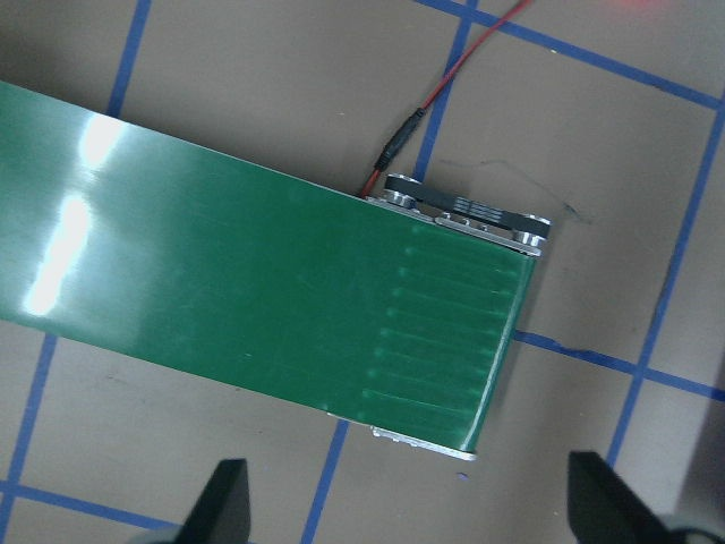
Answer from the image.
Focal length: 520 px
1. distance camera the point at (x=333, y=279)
Looks like 14.4in.
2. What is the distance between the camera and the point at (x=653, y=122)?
17.5in.
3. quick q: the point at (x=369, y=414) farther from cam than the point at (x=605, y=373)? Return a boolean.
False
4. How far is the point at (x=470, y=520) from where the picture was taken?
Close to 18.1in.
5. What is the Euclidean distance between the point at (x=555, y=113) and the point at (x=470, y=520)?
Somewhere around 14.0in.
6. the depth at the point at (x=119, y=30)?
The point at (x=119, y=30) sits about 15.9in away.
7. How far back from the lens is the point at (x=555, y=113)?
Around 17.2in.
